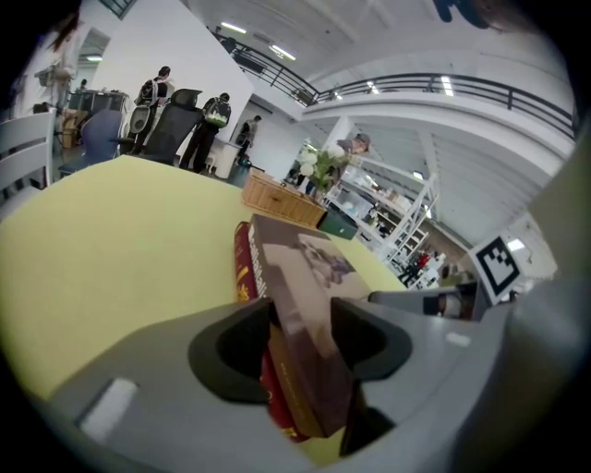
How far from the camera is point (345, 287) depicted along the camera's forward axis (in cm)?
16.1

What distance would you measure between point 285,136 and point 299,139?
587 mm

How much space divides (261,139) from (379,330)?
572.4cm

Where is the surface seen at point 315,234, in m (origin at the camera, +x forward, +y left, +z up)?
(0.254, -0.033, -0.007)

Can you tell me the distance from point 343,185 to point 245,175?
287.4 centimetres

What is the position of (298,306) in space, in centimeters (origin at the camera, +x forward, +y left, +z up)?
(10.9, -0.1, -6.5)

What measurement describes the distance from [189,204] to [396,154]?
4.40 meters

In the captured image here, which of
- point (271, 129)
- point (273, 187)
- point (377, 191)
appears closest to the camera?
point (273, 187)

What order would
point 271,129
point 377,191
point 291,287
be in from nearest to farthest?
point 291,287 → point 377,191 → point 271,129

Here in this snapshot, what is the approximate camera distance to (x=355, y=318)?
0.07m

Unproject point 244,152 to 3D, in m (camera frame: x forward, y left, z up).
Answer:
(4.459, 1.910, 2.788)

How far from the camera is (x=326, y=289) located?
0.14 meters

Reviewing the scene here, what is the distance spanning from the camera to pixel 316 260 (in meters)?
0.18

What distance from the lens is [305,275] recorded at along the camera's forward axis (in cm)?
14.6

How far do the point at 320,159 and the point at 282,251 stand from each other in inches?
15.86

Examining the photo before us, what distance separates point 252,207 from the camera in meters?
0.42

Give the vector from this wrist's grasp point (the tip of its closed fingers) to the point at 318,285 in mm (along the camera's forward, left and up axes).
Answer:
(32, -14, -6)

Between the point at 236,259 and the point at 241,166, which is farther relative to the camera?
the point at 241,166

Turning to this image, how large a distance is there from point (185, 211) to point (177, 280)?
17.2cm

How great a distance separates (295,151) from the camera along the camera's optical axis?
5.23 m

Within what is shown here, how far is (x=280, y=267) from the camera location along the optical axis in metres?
0.14

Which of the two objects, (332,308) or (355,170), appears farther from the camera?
(355,170)

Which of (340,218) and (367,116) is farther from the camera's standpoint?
(367,116)

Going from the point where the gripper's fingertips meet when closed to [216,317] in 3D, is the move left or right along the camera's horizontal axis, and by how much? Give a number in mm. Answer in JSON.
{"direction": "left", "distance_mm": 46}

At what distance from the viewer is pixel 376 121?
1886 mm

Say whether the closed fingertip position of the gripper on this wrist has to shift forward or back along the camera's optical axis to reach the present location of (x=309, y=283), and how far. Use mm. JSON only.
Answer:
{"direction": "forward", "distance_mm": 30}

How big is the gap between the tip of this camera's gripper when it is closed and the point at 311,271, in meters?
0.05
